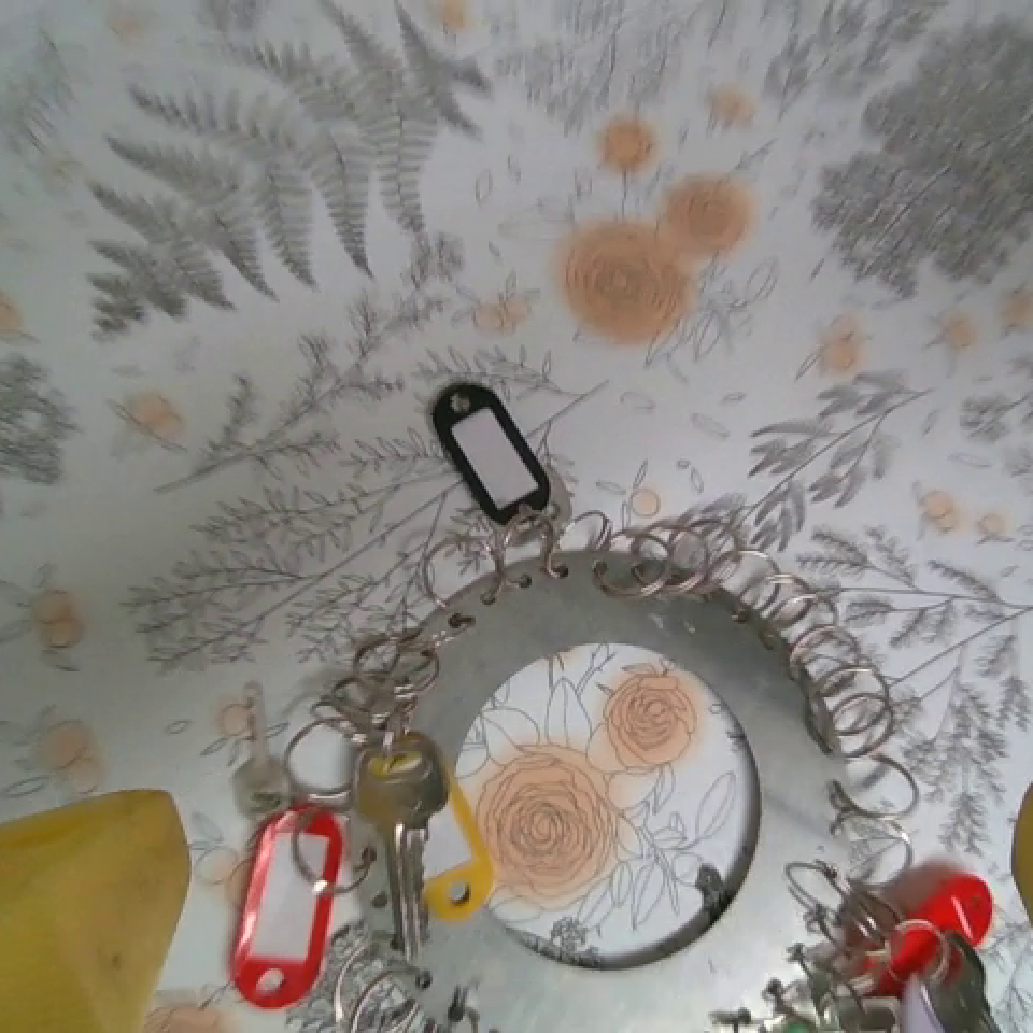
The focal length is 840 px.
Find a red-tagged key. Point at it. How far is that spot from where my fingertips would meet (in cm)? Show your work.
Where the fingertips would meet: pixel (598, 824), depth ≈ 9.4 cm
Red-tagged key: pixel (285, 920), depth ≈ 21.4 cm
Forward = object depth − fingertip depth = 21.4 − 9.4 = 12.0 cm
Right of the fingertips ≈ -7.8 cm
Down from the fingertips ≈ 6.9 cm
Total distance = √(forward² + right² + down²) = √(12.0² + (-7.8)² + 6.9²) = 15.9 cm
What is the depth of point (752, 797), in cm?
24.2
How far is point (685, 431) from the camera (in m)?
0.271
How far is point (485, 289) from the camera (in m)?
0.274
